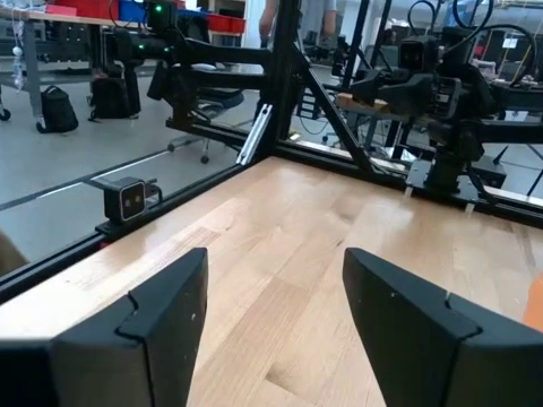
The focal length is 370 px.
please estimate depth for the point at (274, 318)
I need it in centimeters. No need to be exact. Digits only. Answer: 35
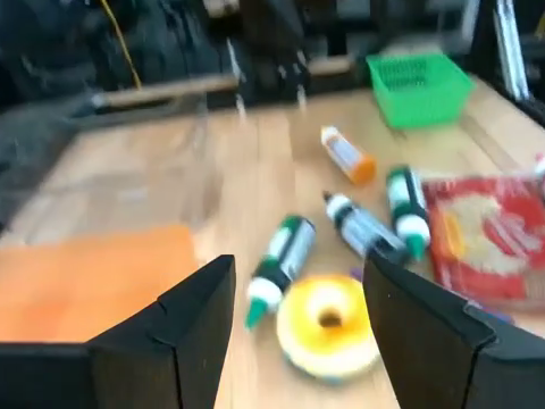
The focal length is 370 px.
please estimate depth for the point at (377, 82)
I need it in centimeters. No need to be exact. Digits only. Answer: 57
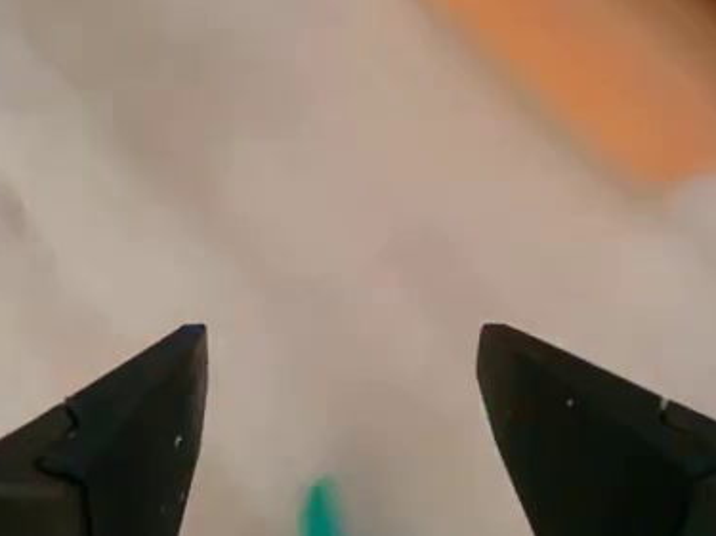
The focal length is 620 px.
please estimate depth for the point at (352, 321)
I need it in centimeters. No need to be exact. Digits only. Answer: 24
